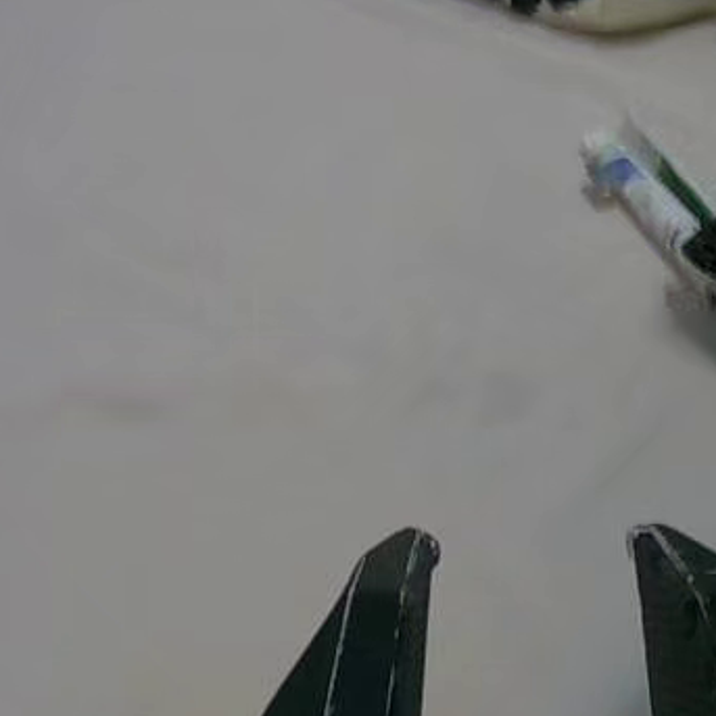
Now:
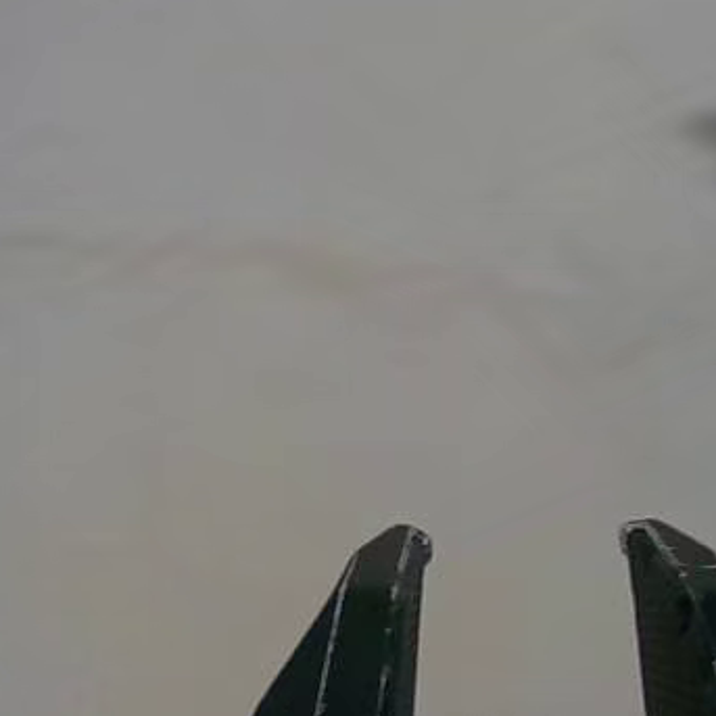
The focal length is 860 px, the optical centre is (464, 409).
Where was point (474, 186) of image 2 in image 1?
[271, 296]
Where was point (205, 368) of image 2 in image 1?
[49, 502]
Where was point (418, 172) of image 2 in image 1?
[220, 292]
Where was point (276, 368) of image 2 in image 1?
[114, 488]
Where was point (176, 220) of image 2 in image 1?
[2, 374]
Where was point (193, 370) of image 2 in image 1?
[37, 506]
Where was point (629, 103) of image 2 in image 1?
[395, 202]
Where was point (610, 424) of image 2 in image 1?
[410, 477]
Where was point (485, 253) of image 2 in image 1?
[287, 353]
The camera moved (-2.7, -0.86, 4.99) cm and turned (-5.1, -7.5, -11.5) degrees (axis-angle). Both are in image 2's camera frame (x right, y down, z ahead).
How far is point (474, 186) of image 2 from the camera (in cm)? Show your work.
Match in image 1: (271, 296)
Lens distortion: small
Without the rotation = (271, 296) rotated by (5.1, 7.5, 11.5) degrees = (417, 195)
Disparity in x = 417 - 474 = -57 px
Pixels from centre = 417 - 464 = -47 px
Depth = (focal length × move right - pixels from centre × move ahead) / disparity = (860 × (-2.7) - (-47) × 4.99) / (-57) = (-2322 - (-234.53)) / (-57) = -2087.47 / (-57) = 36.6 cm
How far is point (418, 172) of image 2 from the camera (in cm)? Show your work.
Match in image 1: (220, 292)
Lens distortion: small
Without the rotation = (220, 292) rotated by (5.1, 7.5, 11.5) degrees = (369, 182)
Disparity in x = 369 - 418 = -49 px
Pixels from centre = 369 - 464 = -95 px
Depth = (focal length × move right - pixels from centre × move ahead) / disparity = (860 × (-2.7) - (-95) × 4.99) / (-49) = (-2322 - (-474.05)) / (-49) = -1847.95 / (-49) = 37.7 cm
